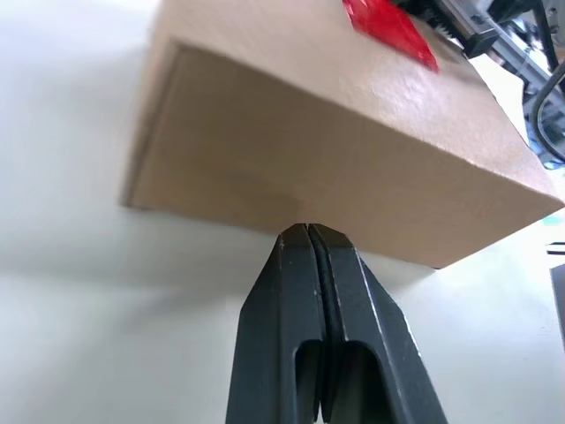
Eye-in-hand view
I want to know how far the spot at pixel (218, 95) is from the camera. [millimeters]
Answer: It's 71mm away.
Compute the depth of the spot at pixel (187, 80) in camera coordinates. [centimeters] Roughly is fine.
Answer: It's roughly 7cm from the lens.
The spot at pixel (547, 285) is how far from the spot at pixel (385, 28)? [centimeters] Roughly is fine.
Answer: 21cm or so.
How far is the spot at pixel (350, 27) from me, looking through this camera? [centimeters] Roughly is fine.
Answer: 11cm.
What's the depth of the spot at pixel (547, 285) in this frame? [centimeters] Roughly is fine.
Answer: 23cm.
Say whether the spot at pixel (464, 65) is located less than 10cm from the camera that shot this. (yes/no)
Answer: no
